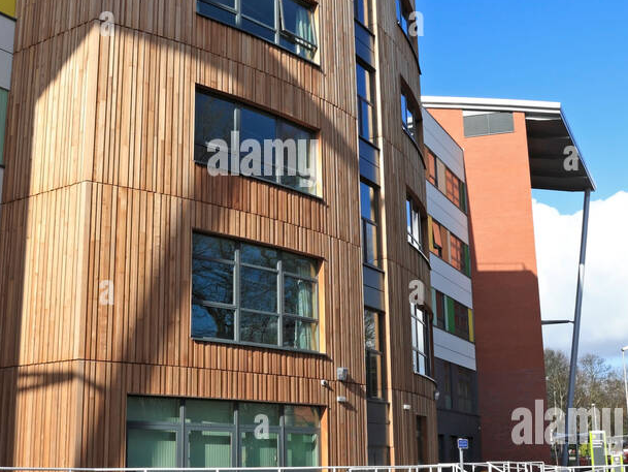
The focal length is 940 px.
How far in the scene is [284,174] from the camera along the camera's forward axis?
962 inches

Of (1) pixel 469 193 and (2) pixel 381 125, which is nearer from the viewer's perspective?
(2) pixel 381 125

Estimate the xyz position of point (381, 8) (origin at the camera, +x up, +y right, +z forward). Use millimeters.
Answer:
(7519, 2210, 30953)

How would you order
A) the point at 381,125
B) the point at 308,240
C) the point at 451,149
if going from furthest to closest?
the point at 451,149, the point at 381,125, the point at 308,240

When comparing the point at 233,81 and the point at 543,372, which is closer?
the point at 233,81

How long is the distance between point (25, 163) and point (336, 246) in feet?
28.4

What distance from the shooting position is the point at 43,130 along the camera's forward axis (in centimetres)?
2108

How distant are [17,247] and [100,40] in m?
5.03

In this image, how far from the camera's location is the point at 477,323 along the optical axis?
5703 cm

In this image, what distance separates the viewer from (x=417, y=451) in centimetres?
3094

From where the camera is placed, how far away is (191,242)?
21.3 m

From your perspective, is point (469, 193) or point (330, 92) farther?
point (469, 193)

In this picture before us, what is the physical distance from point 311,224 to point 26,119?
778 centimetres

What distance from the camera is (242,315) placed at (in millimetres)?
22352

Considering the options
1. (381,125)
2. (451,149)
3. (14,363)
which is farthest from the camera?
(451,149)

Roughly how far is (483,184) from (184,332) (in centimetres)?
3977

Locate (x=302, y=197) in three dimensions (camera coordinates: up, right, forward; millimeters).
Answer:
(1010, -307, 24626)

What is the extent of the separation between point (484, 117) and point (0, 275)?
138 ft

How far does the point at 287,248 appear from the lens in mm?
23800

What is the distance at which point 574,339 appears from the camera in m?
59.4

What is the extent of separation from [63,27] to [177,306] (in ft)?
23.0

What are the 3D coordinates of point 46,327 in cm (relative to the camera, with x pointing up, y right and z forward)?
(-194, -565, 1960)

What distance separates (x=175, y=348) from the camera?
20.4 meters
